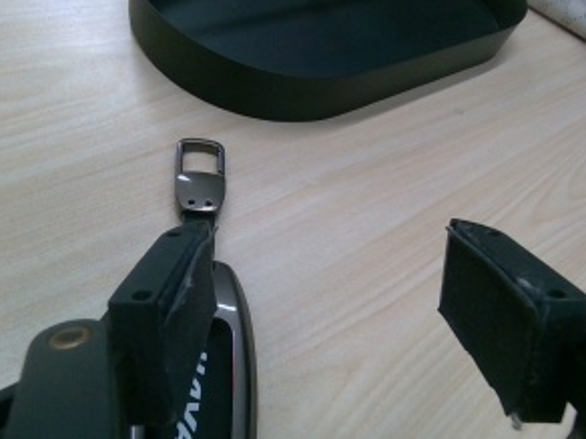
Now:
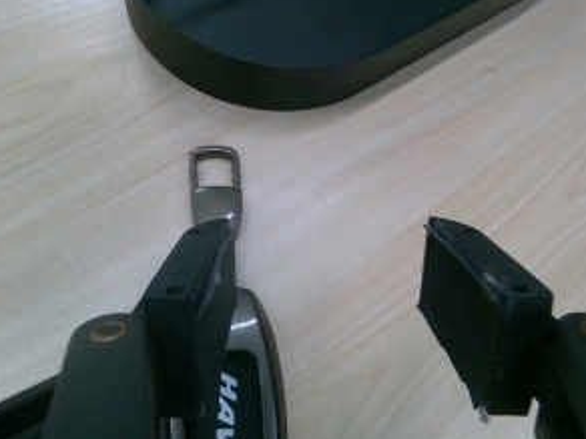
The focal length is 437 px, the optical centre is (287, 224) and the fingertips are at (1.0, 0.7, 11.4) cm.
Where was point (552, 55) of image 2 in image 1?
[511, 107]
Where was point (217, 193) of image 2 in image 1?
[202, 180]
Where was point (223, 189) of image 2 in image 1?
[208, 176]
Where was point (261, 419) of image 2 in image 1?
[231, 397]
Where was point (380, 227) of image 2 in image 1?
[358, 230]
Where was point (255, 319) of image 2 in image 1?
[234, 298]
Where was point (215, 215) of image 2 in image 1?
[197, 202]
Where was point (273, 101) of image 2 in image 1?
[261, 108]
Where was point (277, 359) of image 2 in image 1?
[252, 341]
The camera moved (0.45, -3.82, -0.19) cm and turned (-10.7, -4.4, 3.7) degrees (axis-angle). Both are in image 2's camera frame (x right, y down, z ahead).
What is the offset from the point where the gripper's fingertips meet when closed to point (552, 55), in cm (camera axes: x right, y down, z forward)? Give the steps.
Same point in image 1: (511, 107)
Lens distortion: small
Corrected for the turn = (511, 107) rotated by (10.7, 4.4, -3.7) degrees = (563, -12)
Parallax in y = -12 − 55 = -67 px
Pixels from centre = -12 − 224 = -236 px
Depth = (focal length × move down − pixels from centre × move ahead) / parallax = (437 × (-3.82) − (-236) × (-0.19)) / (-67) = (-1669.34 − 44.84) / (-67) = -1714.18 / (-67) = 25.6 cm
Right of the camera ≈ 15.8 cm
Down from the camera ≈ -10.0 cm
From the fingertips = (right, down, depth) − fingertips = (15.8, -10.0, 25.6) − (1.0, 0.7, 11.4) = (14.8, -10.7, 14.2) cm
Between the fingers? no
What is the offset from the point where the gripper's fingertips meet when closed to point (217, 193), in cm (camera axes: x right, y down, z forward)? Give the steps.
Same point in image 1: (202, 180)
Lens distortion: small
Corrected for the turn = (202, 180) rotated by (10.7, 4.4, -3.7) degrees = (229, 101)
Parallax in y = 101 − 193 = -92 px
Pixels from centre = 101 − 224 = -123 px
Depth = (focal length × move down − pixels from centre × move ahead) / parallax = (437 × (-3.82) − (-123) × (-0.19)) / (-92) = (-1669.34 − 23.37) / (-92) = -1692.71 / (-92) = 18.4 cm
Right of the camera = (x − centre x) × depth / focal length = (217 − 287) × 18.4 / 437 = -2.9 cm
Down from the camera = (y − centre y) × depth / focal length = (193 − 224) × 18.4 / 437 = -1.3 cm
From the fingertips = (right, down, depth) − fingertips = (-2.9, -1.3, 18.4) − (1.0, 0.7, 11.4) = (-3.9, -2.0, 7.0) cm
Between the fingers? no
